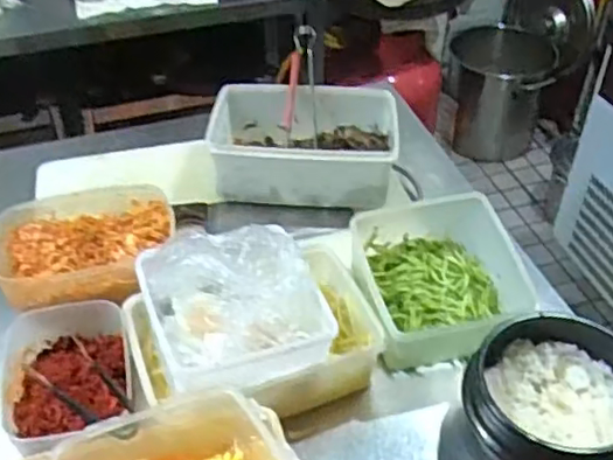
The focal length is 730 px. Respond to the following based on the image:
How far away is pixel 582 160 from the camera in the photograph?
1.574 meters

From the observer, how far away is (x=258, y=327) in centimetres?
64.6

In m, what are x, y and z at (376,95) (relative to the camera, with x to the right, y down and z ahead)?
(0.088, -0.169, 0.921)

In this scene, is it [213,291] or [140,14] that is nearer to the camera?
[213,291]

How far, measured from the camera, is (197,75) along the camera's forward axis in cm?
153.3

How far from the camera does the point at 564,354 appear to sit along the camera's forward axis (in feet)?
2.265

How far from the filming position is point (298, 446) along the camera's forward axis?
0.653m

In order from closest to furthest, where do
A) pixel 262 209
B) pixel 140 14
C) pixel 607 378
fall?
pixel 607 378 → pixel 262 209 → pixel 140 14

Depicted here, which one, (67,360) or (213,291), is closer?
(213,291)

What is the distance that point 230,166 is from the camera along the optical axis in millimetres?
858

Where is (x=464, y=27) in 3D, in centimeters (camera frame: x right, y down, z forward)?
(47.6, -61.2, 222.1)

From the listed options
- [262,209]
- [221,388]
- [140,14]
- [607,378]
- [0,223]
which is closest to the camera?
[221,388]

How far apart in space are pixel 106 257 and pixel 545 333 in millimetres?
433

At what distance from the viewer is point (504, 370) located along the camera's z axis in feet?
2.231

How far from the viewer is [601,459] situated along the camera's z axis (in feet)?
2.030

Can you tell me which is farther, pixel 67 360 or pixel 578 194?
pixel 578 194

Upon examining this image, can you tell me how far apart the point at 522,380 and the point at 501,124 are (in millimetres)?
1528

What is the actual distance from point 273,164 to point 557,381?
388mm

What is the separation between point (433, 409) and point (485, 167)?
61.21 inches

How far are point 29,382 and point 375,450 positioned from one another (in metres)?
0.320

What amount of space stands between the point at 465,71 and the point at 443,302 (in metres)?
1.514

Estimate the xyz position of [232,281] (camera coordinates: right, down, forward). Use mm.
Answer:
(-62, 44, 622)

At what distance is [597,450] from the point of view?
61.0cm
